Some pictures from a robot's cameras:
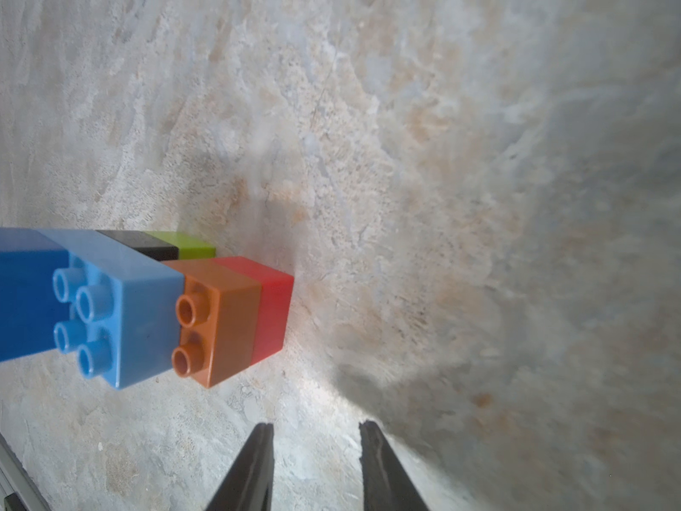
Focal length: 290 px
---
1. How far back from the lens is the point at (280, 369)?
Approximately 4.9 in
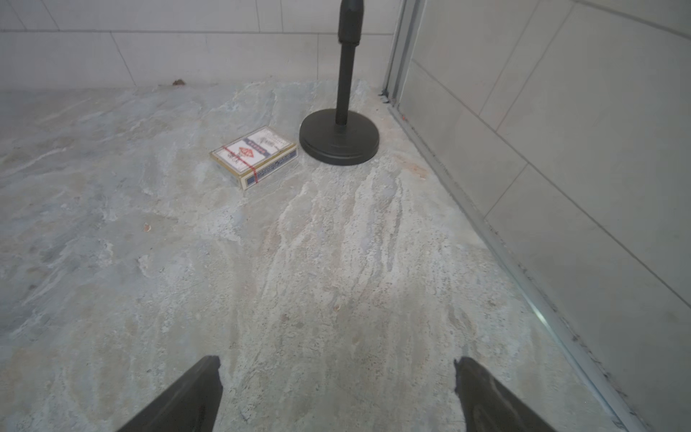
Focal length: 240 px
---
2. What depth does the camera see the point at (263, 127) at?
Approximately 13.2 in
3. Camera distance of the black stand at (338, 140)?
Approximately 13.3 in
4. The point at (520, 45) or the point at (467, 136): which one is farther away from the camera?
The point at (467, 136)
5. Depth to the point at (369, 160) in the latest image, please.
Approximately 13.3 in
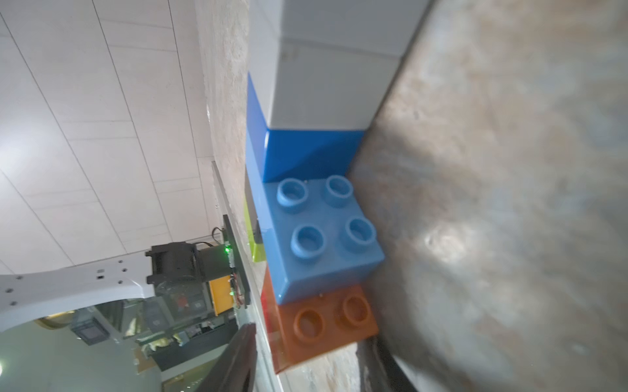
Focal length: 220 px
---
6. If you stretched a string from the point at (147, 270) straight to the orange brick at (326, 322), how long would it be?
Approximately 17.5 in
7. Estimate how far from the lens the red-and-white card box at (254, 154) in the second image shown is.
Approximately 11.8 in
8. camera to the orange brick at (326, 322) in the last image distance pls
Approximately 2.9 in
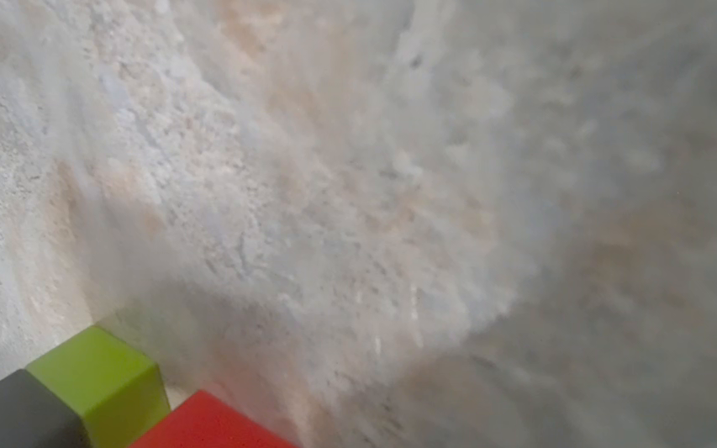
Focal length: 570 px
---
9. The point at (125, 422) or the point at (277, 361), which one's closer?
The point at (277, 361)
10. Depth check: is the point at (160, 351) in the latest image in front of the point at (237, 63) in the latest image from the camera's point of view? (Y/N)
N
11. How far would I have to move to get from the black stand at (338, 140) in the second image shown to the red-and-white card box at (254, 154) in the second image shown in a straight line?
Approximately 4.5 in
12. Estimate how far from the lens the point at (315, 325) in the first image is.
Approximately 4.6 in
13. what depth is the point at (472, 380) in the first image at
Approximately 3.6 in
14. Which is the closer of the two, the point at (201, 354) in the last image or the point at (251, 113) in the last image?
The point at (251, 113) in the last image
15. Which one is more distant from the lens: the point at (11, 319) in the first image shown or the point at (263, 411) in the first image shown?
The point at (263, 411) in the first image shown
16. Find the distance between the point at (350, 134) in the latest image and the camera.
Approximately 2.7 in
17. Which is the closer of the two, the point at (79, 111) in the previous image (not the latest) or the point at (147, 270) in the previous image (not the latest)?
The point at (147, 270) in the previous image (not the latest)
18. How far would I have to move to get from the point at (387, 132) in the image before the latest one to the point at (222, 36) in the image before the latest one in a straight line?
Approximately 10.5 in
